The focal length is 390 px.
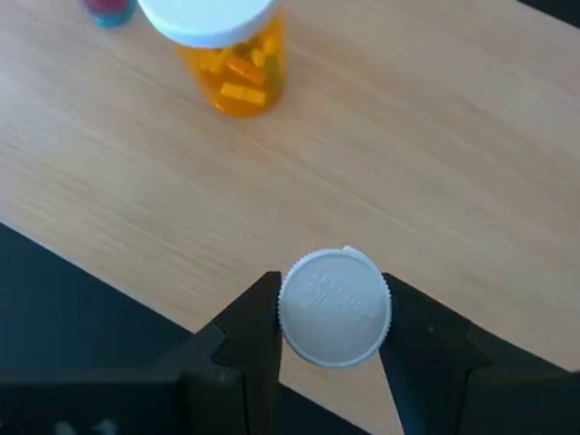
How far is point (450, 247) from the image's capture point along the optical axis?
0.165 m

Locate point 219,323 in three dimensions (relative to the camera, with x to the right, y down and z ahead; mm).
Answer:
(-13, 20, 74)

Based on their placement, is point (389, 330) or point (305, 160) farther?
point (305, 160)

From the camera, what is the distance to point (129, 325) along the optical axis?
7.56 inches

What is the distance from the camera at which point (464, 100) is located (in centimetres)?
17.2

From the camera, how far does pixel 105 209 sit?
174 millimetres

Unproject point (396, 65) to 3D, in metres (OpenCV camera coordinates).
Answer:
(0.048, -0.068, 0.176)

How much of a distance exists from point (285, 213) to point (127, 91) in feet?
0.304

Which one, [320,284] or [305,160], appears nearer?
[320,284]

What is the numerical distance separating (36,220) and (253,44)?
0.415 feet

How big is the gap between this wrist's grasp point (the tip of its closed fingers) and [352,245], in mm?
60

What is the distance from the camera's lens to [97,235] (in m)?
0.173

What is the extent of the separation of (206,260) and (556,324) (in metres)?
0.149

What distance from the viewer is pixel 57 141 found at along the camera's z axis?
7.06 inches

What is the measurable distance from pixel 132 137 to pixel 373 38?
119 mm

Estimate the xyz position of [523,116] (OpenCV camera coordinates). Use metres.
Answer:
(0.103, -0.044, 0.170)

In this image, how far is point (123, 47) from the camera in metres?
0.183

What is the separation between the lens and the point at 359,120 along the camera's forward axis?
17.3 cm

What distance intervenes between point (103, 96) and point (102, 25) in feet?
0.113

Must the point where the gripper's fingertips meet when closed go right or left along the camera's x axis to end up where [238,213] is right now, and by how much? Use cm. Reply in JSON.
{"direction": "left", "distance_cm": 3.3}

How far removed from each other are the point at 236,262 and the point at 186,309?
29 millimetres

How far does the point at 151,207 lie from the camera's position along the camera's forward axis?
0.174 m

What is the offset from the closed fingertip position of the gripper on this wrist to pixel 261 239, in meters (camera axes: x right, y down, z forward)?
(-0.023, -0.011, 0.060)

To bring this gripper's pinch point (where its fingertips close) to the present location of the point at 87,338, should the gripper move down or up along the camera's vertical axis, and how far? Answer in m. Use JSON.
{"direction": "down", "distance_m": 0.041}

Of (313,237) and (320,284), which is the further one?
(313,237)
